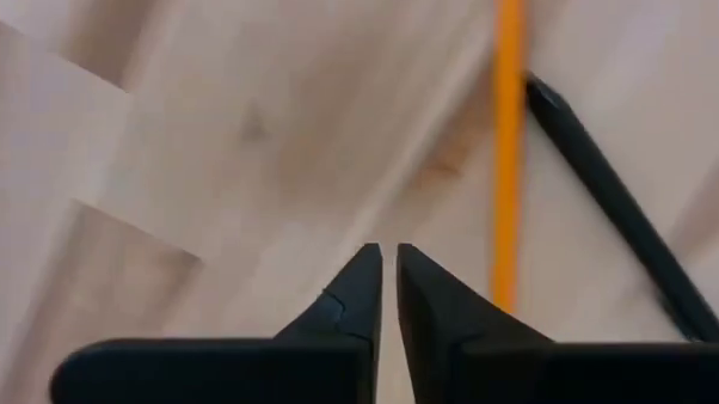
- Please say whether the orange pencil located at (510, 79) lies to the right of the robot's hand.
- yes
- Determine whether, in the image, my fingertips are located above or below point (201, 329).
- above
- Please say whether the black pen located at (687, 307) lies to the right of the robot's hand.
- yes
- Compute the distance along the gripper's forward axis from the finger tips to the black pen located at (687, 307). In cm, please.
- 2.9 cm
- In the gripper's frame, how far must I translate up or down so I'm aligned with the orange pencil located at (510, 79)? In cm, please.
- 4.9 cm up
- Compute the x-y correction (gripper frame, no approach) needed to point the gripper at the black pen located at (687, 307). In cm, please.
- 11.8 cm right / 3.5 cm down
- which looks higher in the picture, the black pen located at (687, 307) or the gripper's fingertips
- the gripper's fingertips
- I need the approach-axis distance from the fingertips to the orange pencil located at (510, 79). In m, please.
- 0.028 m
